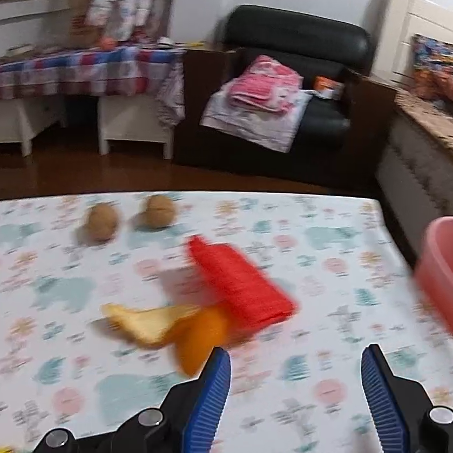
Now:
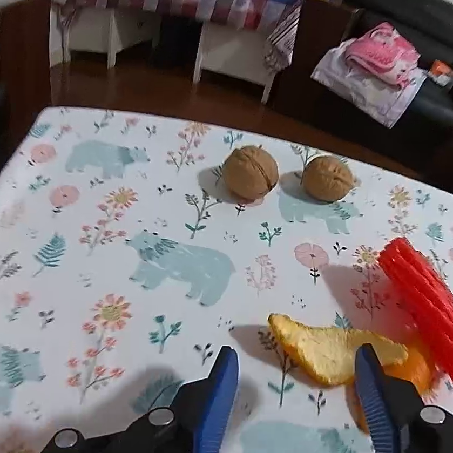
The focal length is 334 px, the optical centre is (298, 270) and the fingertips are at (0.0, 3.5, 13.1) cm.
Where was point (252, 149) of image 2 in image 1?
[102, 205]
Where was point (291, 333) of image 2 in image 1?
[125, 317]
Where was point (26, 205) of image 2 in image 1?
out of view
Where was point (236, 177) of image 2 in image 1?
[92, 227]
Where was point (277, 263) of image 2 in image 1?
[123, 277]
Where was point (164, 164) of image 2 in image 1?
[50, 231]
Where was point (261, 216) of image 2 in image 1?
[113, 249]
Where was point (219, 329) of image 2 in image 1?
[84, 324]
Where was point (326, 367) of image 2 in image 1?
[148, 332]
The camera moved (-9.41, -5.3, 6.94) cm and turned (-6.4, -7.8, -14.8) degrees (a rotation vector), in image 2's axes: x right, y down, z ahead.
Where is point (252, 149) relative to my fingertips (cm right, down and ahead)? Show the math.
Same point in image 1: (102, 205)
Lens distortion: too large to triangulate
Depth by eye ≈ 21.2 cm
Right of the camera ≈ -3.1 cm
Down from the camera ≈ -8.2 cm
From the fingertips = (right, down, depth) - fingertips = (-3.1, -8.2, 21.2) - (0.0, 3.5, 13.1) = (-3.1, -11.7, 8.1) cm
Would closing now pinch that exact spot? no
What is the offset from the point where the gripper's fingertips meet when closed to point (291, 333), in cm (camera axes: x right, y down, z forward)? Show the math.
Same point in image 1: (125, 317)
Lens distortion: too large to triangulate
Depth by eye ≈ 15.8 cm
Right of the camera = (x - centre x) × depth / focal length = (291 - 298) × 15.8 / 334 = -0.3 cm
Down from the camera = (y - centre y) × depth / focal length = (333 - 270) × 15.8 / 334 = 3.0 cm
From the fingertips = (right, down, depth) - fingertips = (-0.3, 3.0, 15.8) - (0.0, 3.5, 13.1) = (-0.3, -0.5, 2.7) cm
Would closing now pinch that exact spot? no
